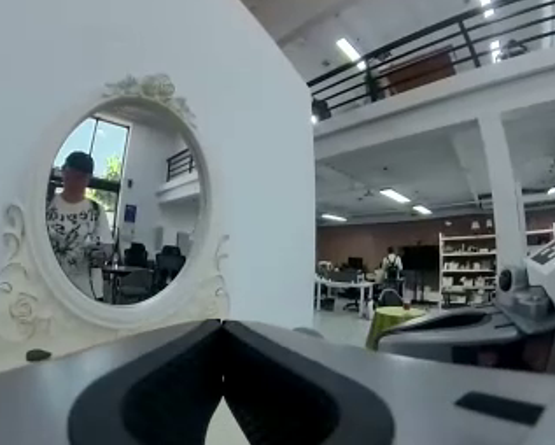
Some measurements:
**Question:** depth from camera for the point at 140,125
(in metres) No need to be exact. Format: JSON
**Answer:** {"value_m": 0.64}

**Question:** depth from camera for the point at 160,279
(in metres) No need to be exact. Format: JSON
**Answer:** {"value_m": 0.67}

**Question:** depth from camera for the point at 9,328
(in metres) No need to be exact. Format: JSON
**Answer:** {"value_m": 0.37}

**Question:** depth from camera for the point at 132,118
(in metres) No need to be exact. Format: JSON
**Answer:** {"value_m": 0.61}

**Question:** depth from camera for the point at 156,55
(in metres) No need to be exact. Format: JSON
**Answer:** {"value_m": 0.67}

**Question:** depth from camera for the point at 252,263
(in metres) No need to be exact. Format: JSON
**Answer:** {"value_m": 0.96}

